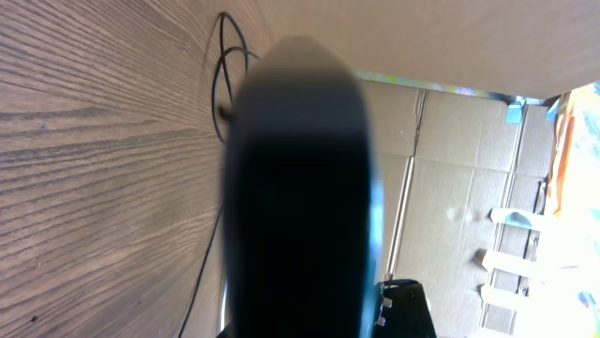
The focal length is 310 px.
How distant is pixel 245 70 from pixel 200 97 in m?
0.186

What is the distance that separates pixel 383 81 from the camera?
3.151 ft

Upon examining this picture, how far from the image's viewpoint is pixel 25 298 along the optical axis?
0.189 metres

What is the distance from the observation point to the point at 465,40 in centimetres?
60.7

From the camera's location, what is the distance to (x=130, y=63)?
0.827ft

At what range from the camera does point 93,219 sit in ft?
0.777

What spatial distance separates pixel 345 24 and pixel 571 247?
977mm

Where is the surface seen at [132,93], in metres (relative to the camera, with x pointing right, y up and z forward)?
(-0.145, 0.065, 0.260)

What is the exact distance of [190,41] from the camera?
0.347 m

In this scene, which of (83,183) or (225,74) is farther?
(225,74)

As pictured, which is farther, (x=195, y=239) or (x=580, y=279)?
(x=580, y=279)

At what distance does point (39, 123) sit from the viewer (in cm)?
18.1

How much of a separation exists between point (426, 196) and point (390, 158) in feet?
0.548

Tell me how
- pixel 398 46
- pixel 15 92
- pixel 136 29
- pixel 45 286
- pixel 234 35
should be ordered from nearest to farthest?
pixel 15 92, pixel 45 286, pixel 136 29, pixel 234 35, pixel 398 46

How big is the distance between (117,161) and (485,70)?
812 millimetres

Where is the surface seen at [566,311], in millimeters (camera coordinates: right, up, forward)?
(840, -447, 954)

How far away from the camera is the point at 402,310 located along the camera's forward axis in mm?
267

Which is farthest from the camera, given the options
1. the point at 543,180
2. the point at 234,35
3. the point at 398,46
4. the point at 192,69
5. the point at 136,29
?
the point at 543,180

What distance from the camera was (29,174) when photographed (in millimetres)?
179

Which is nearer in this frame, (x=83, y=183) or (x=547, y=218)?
(x=83, y=183)

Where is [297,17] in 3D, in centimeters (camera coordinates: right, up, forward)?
(-0.7, 31.0, 61.9)

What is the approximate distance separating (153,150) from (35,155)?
125mm

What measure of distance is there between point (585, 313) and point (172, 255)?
4.104 ft
